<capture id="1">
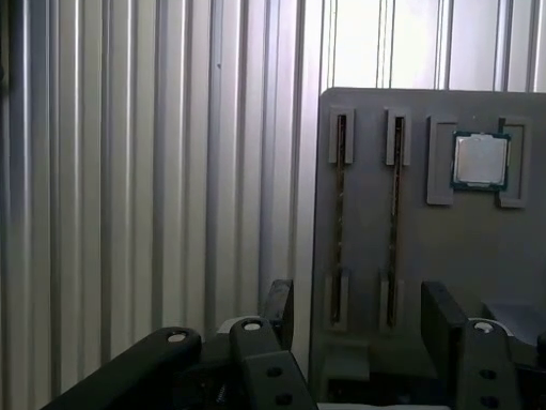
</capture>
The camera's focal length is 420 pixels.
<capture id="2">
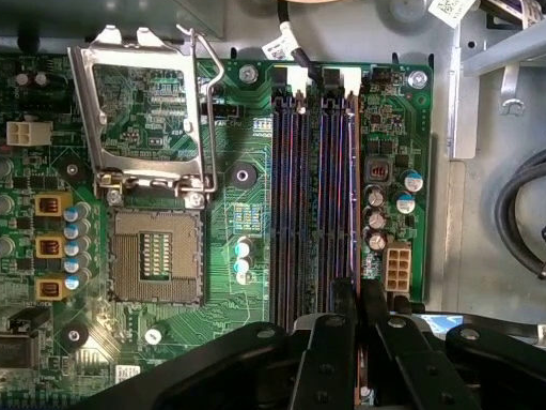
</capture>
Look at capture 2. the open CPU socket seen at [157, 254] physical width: 1.6 in.
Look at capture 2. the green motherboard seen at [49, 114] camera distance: 7.1 in.
